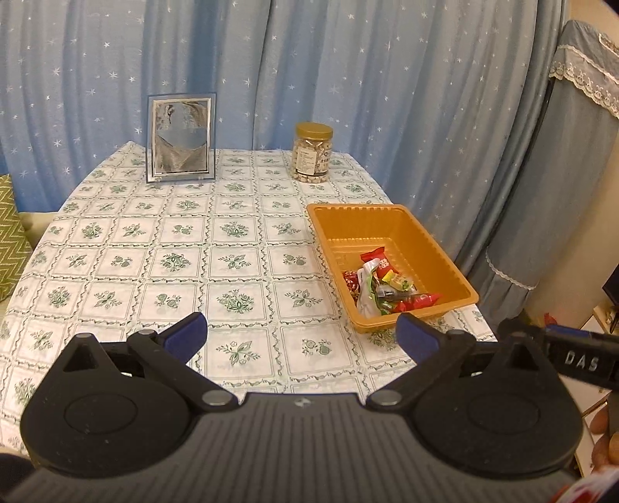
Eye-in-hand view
(1) Guess how far the spot at pixel (150, 366) is from the lens. Roughly is fine.
Solution: 7cm.
(2) Check whether the spot at pixel (239, 250) lies at a greater depth than the spot at pixel (113, 73). (Y/N)
Solution: N.
(3) Tell me the depth offset from the spot at pixel (93, 283) to the spot at pixel (207, 137). Roughly is fine.
Solution: 26cm.
(4) Range to the spot at pixel (254, 264)? Roughly is fine.
Solution: 48cm.
(5) How far from the camera would you say the spot at pixel (117, 358) is? Roughly is fine.
Solution: 8cm.
